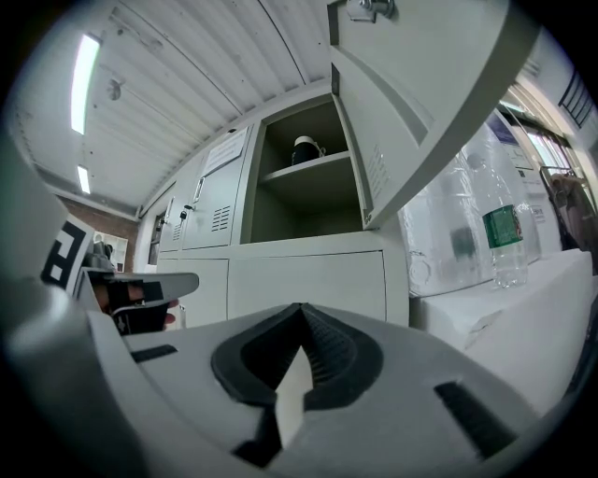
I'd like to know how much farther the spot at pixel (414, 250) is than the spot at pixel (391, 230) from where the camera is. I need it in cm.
3.8 cm.
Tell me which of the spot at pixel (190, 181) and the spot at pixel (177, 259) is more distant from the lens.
The spot at pixel (190, 181).
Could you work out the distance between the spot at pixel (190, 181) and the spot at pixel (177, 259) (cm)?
33.6 cm.
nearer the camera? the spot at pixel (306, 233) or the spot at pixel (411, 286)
The spot at pixel (411, 286).
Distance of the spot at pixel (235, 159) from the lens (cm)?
37.4 cm.
